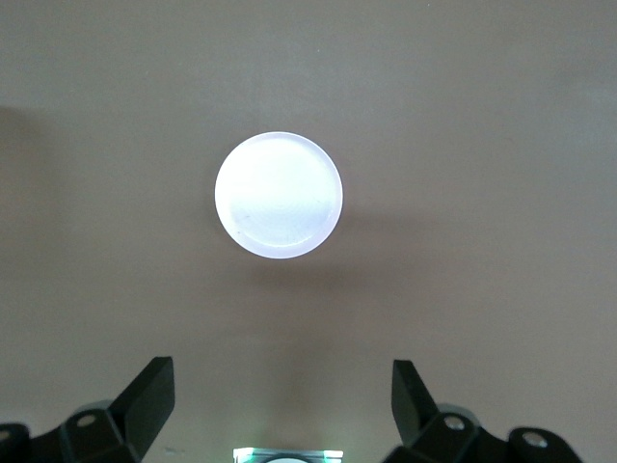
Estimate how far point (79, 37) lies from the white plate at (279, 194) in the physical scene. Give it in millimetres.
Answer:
About 344 mm apart.
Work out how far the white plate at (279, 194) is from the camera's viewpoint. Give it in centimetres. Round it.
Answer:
Approximately 55 cm.
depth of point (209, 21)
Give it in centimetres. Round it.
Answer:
Its depth is about 50 cm.
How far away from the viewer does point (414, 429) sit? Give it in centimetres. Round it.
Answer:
The camera is 12 cm from point (414, 429).
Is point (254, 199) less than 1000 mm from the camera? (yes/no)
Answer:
Yes
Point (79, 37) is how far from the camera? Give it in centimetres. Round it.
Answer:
That's 50 cm.
